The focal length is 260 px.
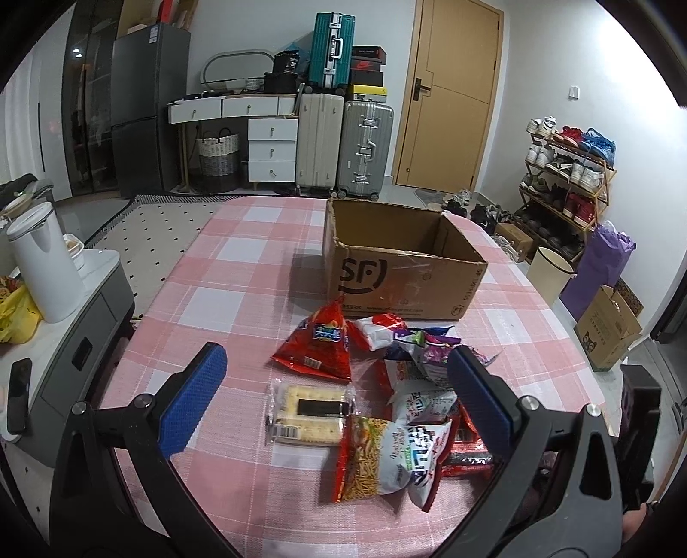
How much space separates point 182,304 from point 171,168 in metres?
2.40

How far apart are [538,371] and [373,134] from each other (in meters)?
2.17

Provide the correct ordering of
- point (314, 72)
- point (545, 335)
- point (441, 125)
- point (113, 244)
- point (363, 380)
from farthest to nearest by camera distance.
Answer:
point (441, 125) → point (314, 72) → point (113, 244) → point (545, 335) → point (363, 380)

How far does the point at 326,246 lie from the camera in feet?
1.47

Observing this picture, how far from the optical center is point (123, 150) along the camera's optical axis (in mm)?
1772

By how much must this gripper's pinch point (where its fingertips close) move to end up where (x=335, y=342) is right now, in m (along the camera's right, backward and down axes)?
(-0.001, -0.180, 0.050)

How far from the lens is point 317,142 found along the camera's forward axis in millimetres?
2066

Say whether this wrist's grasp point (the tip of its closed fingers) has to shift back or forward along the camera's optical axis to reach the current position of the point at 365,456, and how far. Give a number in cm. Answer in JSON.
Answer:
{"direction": "forward", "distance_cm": 7.1}

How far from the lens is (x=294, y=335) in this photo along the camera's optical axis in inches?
12.74

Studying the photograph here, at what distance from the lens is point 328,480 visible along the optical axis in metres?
0.21

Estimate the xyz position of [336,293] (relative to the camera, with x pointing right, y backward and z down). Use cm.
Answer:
(0.0, -38.5, 3.1)

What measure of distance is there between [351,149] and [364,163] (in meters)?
0.17

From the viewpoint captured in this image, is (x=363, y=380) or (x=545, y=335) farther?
(x=545, y=335)

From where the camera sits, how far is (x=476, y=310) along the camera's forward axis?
0.46 metres

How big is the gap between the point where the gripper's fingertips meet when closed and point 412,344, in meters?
0.17

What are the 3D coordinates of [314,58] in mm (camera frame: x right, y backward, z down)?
(-183, -1664, -1761)

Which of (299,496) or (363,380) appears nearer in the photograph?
(299,496)

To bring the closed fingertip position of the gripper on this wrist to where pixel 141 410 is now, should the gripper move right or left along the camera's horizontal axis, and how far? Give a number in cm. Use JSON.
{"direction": "left", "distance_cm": 6.2}

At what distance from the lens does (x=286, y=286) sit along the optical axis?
465 millimetres

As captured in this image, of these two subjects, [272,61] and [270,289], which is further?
[272,61]

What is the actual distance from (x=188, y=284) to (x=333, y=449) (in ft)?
1.22

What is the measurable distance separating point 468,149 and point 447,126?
403 mm

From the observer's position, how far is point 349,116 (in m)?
1.94

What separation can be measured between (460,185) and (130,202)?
375.4 centimetres

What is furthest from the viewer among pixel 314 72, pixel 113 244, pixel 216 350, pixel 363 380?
pixel 314 72

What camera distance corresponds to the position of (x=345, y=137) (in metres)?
2.06

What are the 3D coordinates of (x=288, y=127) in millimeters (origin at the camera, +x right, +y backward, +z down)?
(-402, -1972, -1210)
